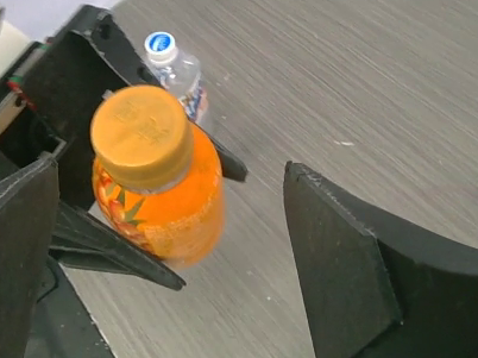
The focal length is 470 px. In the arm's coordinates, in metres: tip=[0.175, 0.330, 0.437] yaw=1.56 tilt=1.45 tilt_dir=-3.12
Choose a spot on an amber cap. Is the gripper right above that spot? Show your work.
Amber cap: pixel (142, 136)
Spot straight below the gripper: (249, 342)
Gap right in the picture ~ -0.015 m
Gap up in the picture ~ 0.026 m
Picture right, in the arm's axes = (cos(yaw), sin(yaw)) = (cos(1.56), sin(1.56)) = (0.011, 1.000)
Picture up, in the arm's axes = (-sin(yaw), cos(yaw)) = (-1.000, 0.011)
Move = gap right * picture right + gap up * picture up = -0.015 * (0.011, 1.000) + 0.026 * (-1.000, 0.011) = (-0.026, -0.015) m
New position = tip + move = (0.175, 0.330) + (-0.026, -0.015) = (0.149, 0.315) m
Distance to move = sqrt((-0.026)**2 + (-0.015)**2) = 0.030 m
Lined up (within 0.02 m)? 0.030 >= 0.02, so no
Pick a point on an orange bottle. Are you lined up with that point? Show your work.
Orange bottle: pixel (157, 171)
Spot straight below the gripper: (249, 342)
Gap right in the picture ~ -0.011 m
Gap up in the picture ~ 0.015 m
Picture right, in the arm's axes = (cos(yaw), sin(yaw)) = (cos(1.56), sin(1.56)) = (0.011, 1.000)
Picture up, in the arm's axes = (-sin(yaw), cos(yaw)) = (-1.000, 0.011)
Move = gap right * picture right + gap up * picture up = -0.011 * (0.011, 1.000) + 0.015 * (-1.000, 0.011) = (-0.015, -0.011) m
New position = tip + move = (0.175, 0.330) + (-0.015, -0.011) = (0.160, 0.319) m
Distance to move = sqrt((-0.015)**2 + (-0.011)**2) = 0.019 m
Lined up (within 0.02 m)? 0.019 < 0.02, so yes
